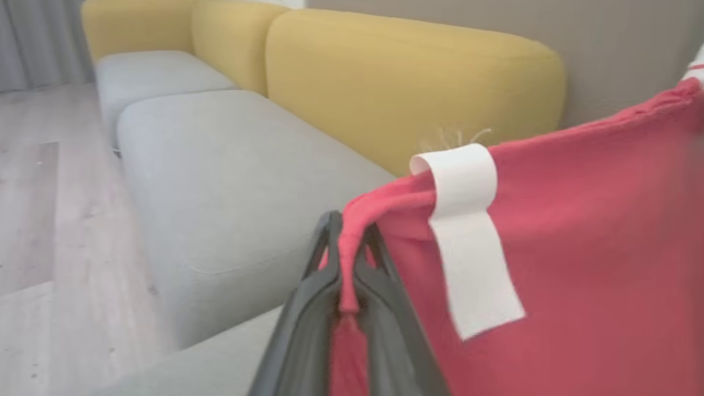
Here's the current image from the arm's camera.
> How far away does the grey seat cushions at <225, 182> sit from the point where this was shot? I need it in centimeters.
81 centimeters from the camera.
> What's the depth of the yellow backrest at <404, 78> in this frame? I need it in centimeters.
Its depth is about 90 centimeters.
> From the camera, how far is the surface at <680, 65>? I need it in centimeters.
About 69 centimeters.
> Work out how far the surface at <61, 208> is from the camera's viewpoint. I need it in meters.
I'd estimate 1.33 meters.
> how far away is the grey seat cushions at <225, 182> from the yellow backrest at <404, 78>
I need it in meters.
0.50 meters or so.
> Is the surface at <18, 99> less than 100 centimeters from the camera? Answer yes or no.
no
